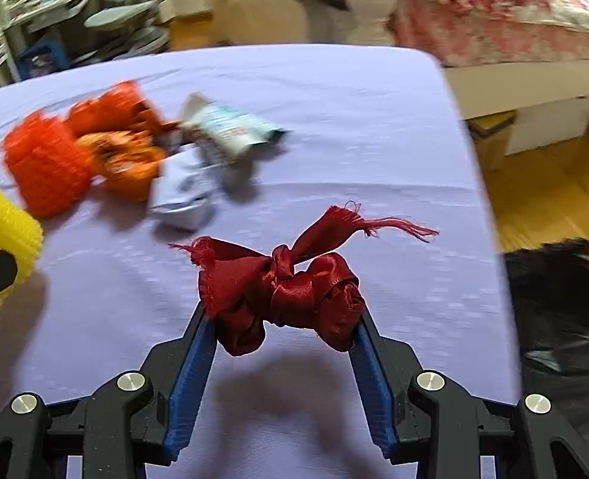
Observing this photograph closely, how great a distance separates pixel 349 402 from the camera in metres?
0.137

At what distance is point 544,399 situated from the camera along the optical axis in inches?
2.60

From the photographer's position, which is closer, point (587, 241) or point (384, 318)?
point (384, 318)

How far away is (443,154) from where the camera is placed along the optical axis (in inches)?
9.24

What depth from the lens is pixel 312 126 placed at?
269 millimetres

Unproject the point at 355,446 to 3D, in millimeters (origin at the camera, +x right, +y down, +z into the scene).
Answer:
(24, 79, 124)

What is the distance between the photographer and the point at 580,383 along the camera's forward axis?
0.283 m

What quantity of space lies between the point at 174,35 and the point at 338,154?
105.22 inches

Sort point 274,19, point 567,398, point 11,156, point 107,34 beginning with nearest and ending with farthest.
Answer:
point 11,156
point 567,398
point 274,19
point 107,34

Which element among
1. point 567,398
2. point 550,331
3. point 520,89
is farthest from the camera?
point 520,89

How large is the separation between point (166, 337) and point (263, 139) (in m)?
0.127

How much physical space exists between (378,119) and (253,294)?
206mm

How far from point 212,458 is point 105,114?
0.841 ft

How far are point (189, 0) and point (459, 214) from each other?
299.3 centimetres

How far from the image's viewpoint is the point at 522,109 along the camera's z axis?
0.983 metres

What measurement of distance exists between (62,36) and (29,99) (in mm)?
2525

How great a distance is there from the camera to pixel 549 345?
32.6cm

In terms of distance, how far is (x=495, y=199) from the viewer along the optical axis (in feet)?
3.372

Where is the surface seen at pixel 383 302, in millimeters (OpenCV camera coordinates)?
(41, 29, 166)

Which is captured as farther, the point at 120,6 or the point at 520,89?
the point at 120,6

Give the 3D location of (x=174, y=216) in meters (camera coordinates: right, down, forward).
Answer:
(-0.067, -0.013, 0.200)

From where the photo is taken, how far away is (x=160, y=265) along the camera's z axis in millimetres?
192

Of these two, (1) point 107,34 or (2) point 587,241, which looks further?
(1) point 107,34
